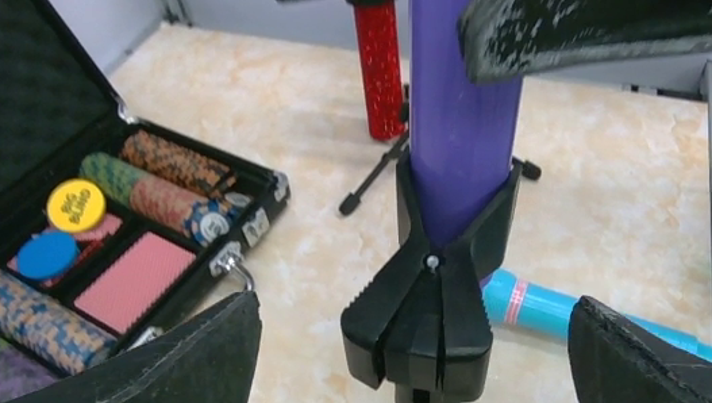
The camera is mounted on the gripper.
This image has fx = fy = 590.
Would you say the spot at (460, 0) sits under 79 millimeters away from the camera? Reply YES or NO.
NO.
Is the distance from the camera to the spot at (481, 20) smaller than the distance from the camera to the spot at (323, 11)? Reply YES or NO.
YES.
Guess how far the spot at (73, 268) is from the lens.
The spot at (73, 268) appears at a camera distance of 532 millimeters.
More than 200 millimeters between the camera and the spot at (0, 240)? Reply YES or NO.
YES.
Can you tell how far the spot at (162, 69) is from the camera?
The distance between the lens and the spot at (162, 69) is 768 millimeters.
